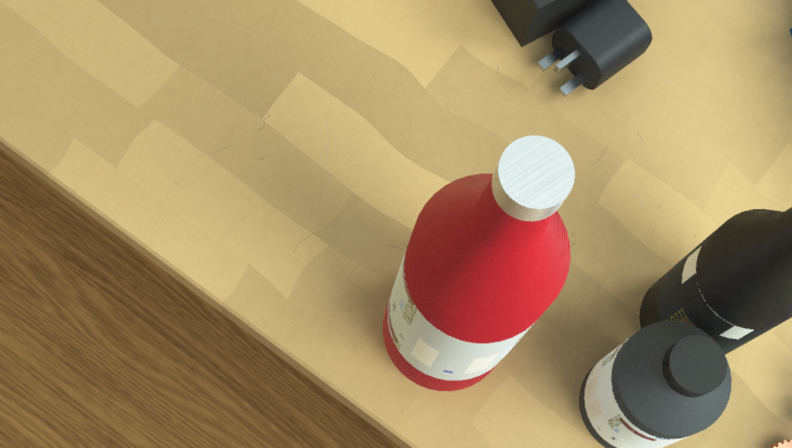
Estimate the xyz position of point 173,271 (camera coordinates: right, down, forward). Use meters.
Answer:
(-0.136, 0.029, 0.789)

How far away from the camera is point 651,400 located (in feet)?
2.21

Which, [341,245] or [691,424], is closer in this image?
[691,424]

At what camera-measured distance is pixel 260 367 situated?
1.47m

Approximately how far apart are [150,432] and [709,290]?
89.9 cm

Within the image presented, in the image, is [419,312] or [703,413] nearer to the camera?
[419,312]

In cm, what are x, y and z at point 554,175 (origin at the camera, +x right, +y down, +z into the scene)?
(6.1, -1.9, 49.8)

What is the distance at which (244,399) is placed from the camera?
1.45 metres

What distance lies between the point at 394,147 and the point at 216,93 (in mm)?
118

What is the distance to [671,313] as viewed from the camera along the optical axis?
73.7 cm

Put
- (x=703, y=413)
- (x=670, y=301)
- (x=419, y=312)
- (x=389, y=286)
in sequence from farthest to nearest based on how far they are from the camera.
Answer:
(x=389, y=286) → (x=670, y=301) → (x=703, y=413) → (x=419, y=312)

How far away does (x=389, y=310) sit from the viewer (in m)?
0.73

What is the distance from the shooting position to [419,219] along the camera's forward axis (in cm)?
60.6

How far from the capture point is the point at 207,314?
4.846 ft

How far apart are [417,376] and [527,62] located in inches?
8.88

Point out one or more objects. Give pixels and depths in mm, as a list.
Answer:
- plug (598, 43): 806 mm

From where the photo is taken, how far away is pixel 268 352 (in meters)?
1.47

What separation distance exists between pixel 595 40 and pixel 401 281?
24.1cm
